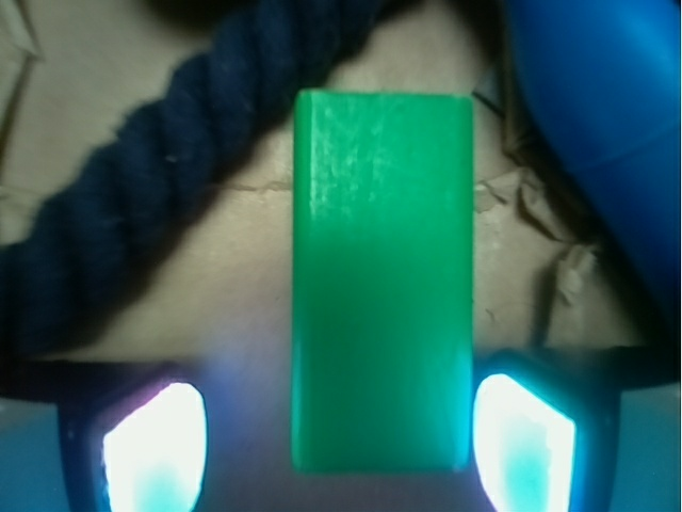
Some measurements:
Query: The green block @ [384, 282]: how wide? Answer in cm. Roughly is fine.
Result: 3 cm or so.
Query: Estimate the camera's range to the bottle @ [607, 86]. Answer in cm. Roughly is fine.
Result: Around 5 cm.
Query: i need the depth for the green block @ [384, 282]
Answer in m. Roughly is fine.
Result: Roughly 0.06 m from the viewpoint.
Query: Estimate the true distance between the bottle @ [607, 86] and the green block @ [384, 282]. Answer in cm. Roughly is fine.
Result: roughly 4 cm
